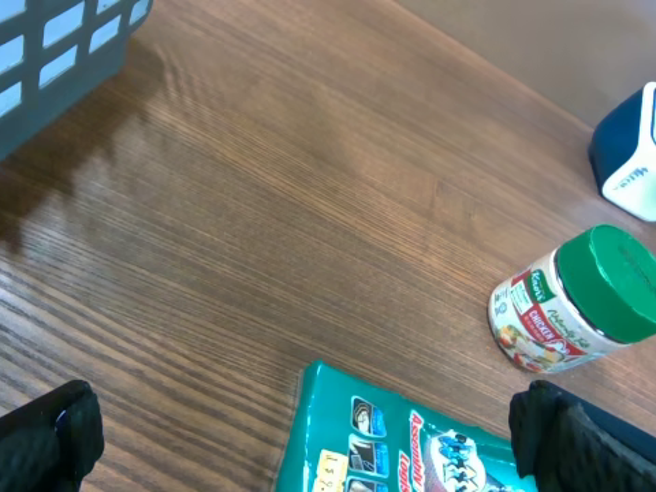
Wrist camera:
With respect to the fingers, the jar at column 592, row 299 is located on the right.
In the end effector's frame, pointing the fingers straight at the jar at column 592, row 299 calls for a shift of 149 millimetres to the right and 55 millimetres down.
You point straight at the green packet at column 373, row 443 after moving 27 millimetres to the right and 91 millimetres down.
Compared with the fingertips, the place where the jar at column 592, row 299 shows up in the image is higher.
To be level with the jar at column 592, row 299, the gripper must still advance 127 millimetres.
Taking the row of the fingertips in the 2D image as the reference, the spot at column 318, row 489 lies below it.
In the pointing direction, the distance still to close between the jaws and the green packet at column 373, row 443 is 66 millimetres.
